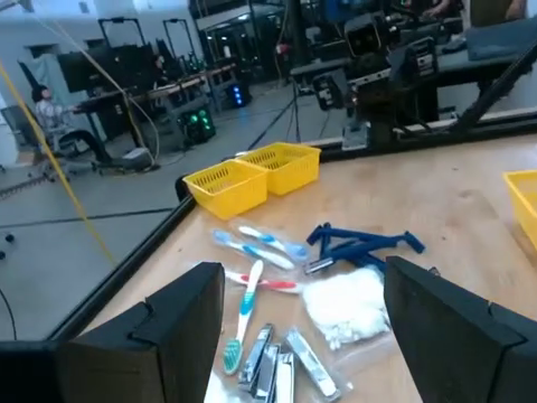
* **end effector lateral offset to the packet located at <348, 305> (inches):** 2.5 to the right
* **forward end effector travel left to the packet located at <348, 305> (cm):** 18.8
